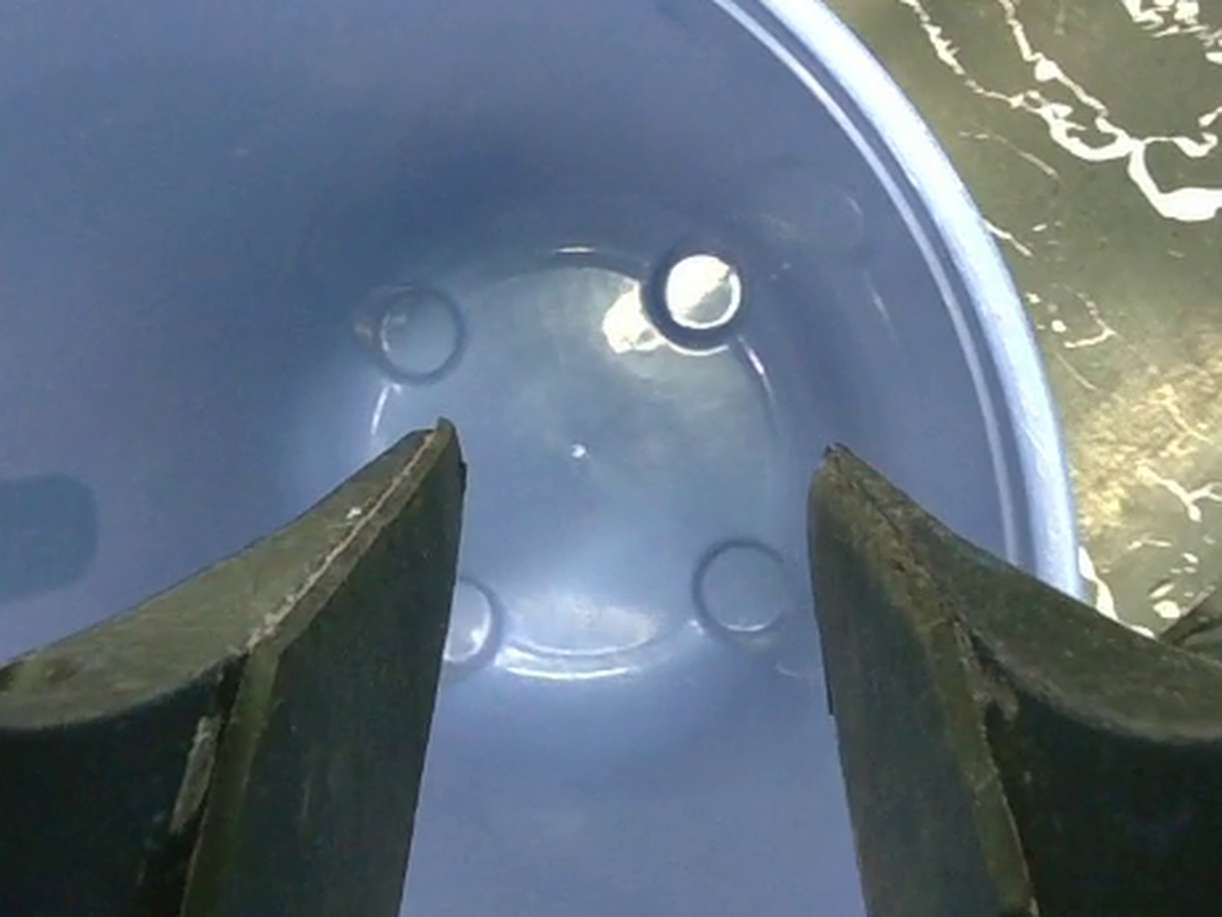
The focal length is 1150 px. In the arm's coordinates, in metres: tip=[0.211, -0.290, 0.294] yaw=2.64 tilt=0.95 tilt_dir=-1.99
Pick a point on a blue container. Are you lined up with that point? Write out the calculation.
Blue container: pixel (279, 125)
Spot straight below the gripper: (737, 414)
Gap right in the picture ≈ -0.084 m
Gap up in the picture ≈ 0.063 m
Picture right, in the arm's axes = (cos(yaw), sin(yaw)) = (cos(2.64), sin(2.64)) = (-0.877, 0.481)
Picture up, in the arm's axes = (-sin(yaw), cos(yaw)) = (-0.481, -0.877)
Move = gap right × picture right + gap up × picture up = -0.084 × (-0.877, 0.481) + 0.063 × (-0.481, -0.877) = (0.043, -0.096) m
New position = tip + move = (0.211, -0.290) + (0.043, -0.096) = (0.254, -0.386) m
Length of the move = √(0.043² + (-0.096)²) = 0.105 m
Lined up (within 0.02 m)? 0.105 ≥ 0.02, so no
